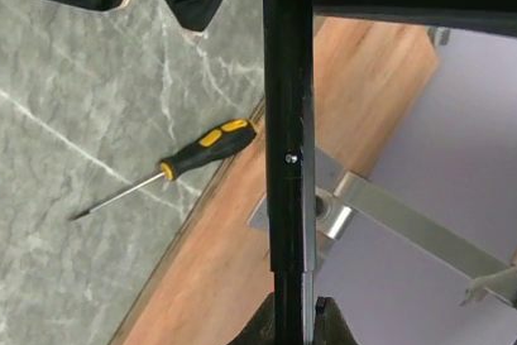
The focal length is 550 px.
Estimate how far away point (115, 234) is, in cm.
42.7
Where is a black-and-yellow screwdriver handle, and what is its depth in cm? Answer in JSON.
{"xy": [229, 137], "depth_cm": 43.9}
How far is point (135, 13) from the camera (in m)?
0.342
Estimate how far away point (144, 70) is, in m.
0.368
